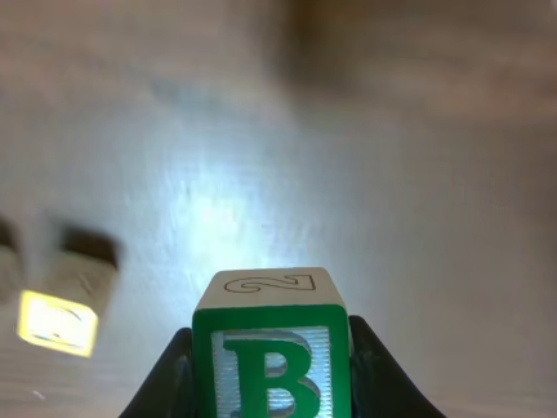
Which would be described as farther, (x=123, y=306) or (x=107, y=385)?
(x=107, y=385)

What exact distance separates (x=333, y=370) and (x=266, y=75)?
11.3 cm

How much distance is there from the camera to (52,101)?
0.521ft

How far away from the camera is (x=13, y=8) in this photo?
14.3 cm

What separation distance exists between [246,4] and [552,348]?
0.738 feet

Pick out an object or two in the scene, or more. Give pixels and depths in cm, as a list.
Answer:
- bench (455,219): 18.7 cm
- yellow-faced cube (59,321): 17.3 cm

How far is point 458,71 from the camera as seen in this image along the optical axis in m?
0.157

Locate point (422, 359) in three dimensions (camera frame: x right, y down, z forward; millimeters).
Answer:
(76, 80, 226)

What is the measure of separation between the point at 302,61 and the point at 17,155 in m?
0.124

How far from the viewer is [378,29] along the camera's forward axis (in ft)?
0.490

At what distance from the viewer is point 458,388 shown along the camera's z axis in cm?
23.8

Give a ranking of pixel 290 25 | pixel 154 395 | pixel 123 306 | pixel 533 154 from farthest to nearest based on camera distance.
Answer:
pixel 123 306
pixel 533 154
pixel 290 25
pixel 154 395

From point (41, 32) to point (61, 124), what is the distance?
0.113 feet

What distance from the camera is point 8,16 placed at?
14.4 cm

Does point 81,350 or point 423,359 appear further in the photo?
point 423,359

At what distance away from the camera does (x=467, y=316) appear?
0.213 meters

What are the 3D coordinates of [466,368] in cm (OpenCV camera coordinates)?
(10.1, 8.6, 23.0)

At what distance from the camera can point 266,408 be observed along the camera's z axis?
78 mm
